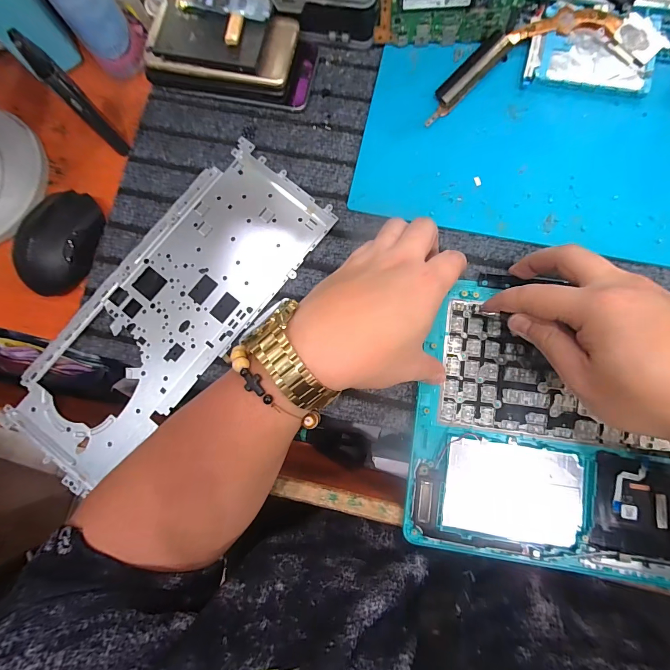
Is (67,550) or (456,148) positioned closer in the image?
(67,550)

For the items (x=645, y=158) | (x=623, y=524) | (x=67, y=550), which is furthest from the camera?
(x=645, y=158)

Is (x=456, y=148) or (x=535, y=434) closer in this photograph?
(x=535, y=434)

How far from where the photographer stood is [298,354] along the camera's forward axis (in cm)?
19.6

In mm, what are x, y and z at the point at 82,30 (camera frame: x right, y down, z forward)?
(-228, -275, 321)

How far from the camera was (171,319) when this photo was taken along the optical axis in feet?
1.058

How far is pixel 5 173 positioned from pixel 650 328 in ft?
1.752

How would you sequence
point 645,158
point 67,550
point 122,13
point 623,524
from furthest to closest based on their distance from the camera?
point 122,13
point 645,158
point 623,524
point 67,550

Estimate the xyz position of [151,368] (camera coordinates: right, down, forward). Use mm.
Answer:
(-168, 31, 318)

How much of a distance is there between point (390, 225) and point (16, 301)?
383 millimetres

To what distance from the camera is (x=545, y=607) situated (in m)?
0.268

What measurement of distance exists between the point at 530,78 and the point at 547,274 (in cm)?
20.2

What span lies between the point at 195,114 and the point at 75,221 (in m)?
0.157

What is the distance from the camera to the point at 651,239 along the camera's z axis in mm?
301

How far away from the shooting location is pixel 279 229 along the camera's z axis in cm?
32.7

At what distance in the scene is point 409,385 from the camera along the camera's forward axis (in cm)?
30.1

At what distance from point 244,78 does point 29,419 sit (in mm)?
376

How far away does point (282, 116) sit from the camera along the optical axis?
34.9 centimetres

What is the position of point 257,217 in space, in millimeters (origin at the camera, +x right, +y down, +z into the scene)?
(-73, -110, 329)

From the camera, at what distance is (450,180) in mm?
324

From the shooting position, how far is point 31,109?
37.9 cm

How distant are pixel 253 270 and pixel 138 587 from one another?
24.8 centimetres

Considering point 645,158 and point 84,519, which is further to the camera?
point 645,158
